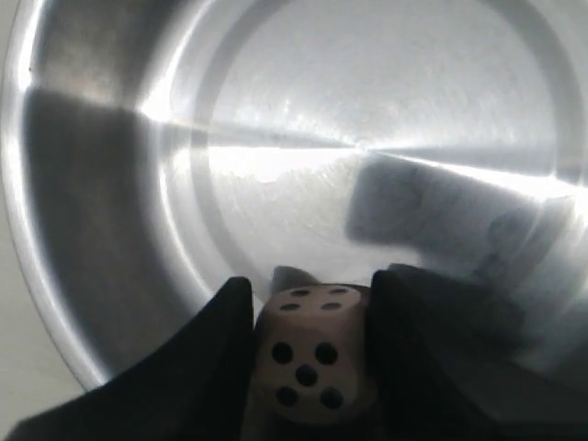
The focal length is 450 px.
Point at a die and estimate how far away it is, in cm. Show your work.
Pixel: (310, 378)
Edges: (255, 354), (364, 354)
Size in the image = 364 - 255 = 109 px
Physical size ≈ 2.5 cm
Depth = focal length · physical size / size in the image = 450 · 2.5 / 109 = 10.3 cm
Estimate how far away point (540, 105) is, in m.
0.122
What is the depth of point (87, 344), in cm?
11.7
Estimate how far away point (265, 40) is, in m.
0.143
